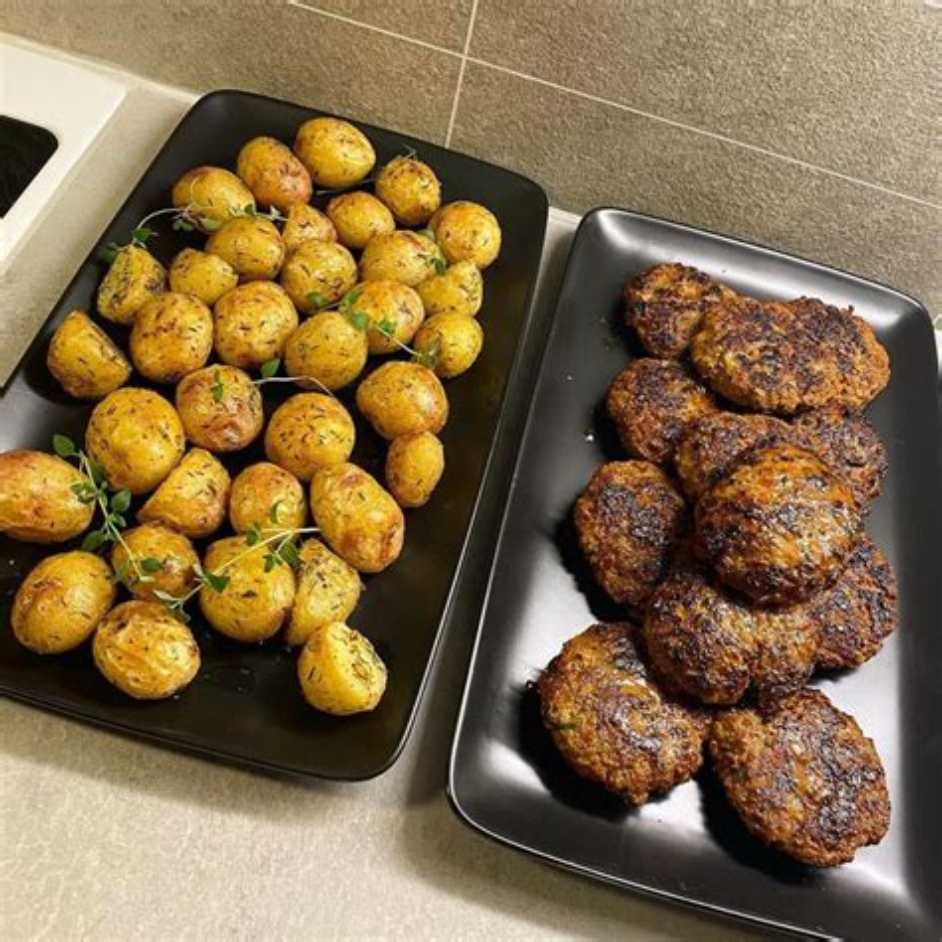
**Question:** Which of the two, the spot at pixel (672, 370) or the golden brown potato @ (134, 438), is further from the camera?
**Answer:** Farther: the spot at pixel (672, 370)

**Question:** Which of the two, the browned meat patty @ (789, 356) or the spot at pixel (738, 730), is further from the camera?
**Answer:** Farther: the browned meat patty @ (789, 356)

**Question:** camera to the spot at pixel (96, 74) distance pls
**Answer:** Depth: 856 mm.

